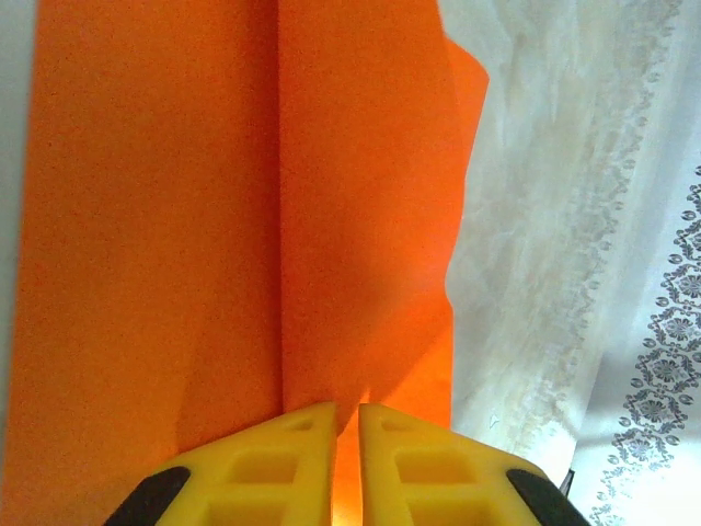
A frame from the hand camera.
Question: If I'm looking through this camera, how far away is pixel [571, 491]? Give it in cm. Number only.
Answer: 65.0

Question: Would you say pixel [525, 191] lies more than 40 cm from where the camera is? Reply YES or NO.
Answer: NO

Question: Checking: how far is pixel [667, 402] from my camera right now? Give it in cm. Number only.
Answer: 57.7

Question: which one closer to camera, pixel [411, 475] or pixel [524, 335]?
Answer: pixel [411, 475]

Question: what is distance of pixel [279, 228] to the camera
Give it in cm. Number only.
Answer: 7.7

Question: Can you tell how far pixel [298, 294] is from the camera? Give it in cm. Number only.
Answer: 8.3

